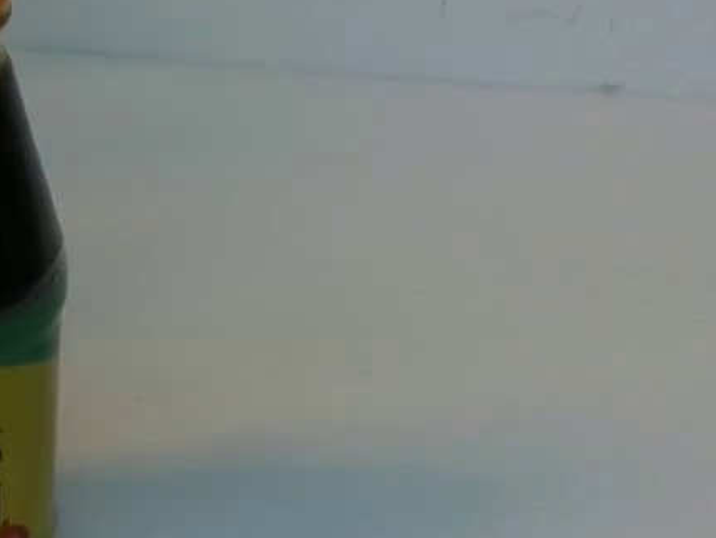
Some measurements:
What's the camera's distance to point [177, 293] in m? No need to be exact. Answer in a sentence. Point [177, 293] appears at a camera distance of 0.48 meters.
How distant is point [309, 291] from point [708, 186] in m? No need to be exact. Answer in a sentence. The 3D distance between point [708, 186] and point [309, 291] comes to 0.17 meters.
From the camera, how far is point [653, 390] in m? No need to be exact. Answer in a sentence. Point [653, 390] appears at a camera distance of 0.47 meters.
